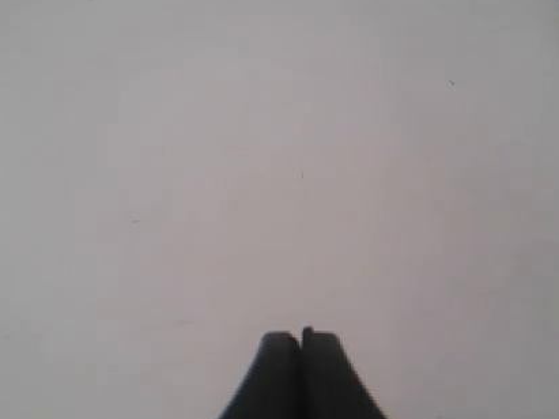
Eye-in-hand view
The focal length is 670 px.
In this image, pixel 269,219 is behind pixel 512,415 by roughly 8 centimeters.
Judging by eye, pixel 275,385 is 9 centimeters from the camera.
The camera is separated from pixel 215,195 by 34 centimeters.
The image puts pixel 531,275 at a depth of 29 centimeters.
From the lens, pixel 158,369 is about 27 centimeters away.
